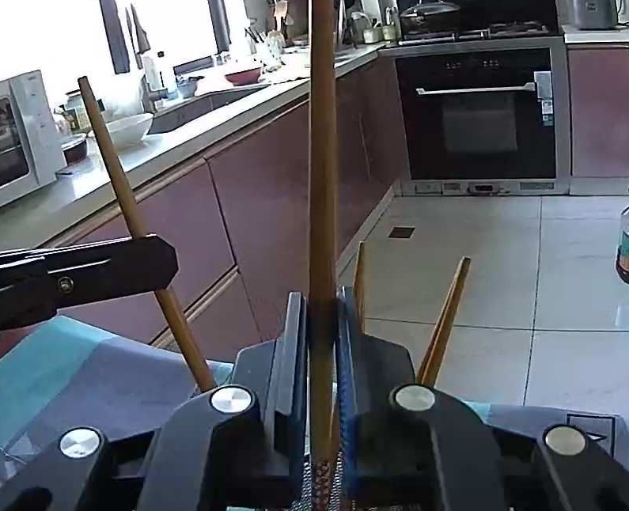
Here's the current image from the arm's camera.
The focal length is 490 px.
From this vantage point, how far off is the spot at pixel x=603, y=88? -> Its depth is about 70.8 inches.
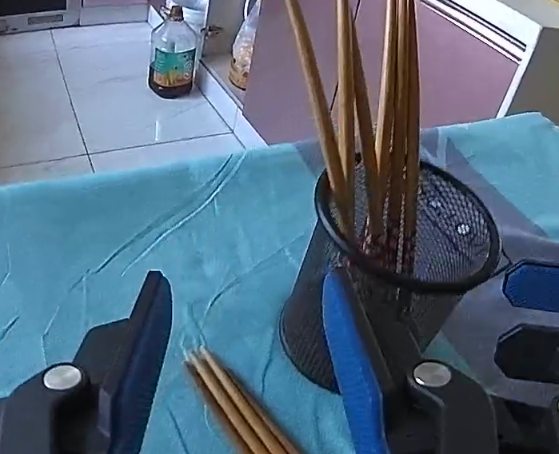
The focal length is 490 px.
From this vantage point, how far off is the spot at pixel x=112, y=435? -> Its depth is about 2.8 inches.
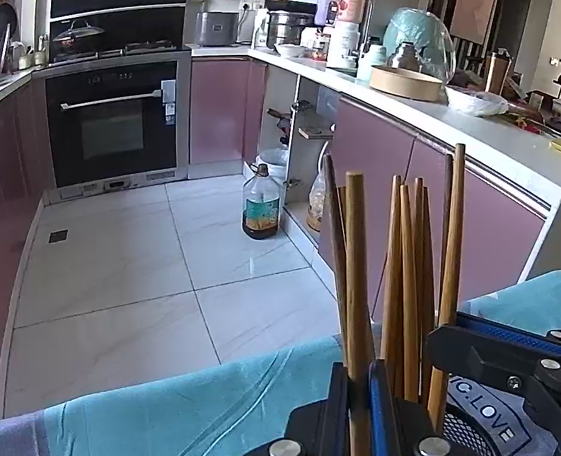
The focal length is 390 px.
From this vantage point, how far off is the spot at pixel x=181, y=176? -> Its depth is about 90.9 inches.
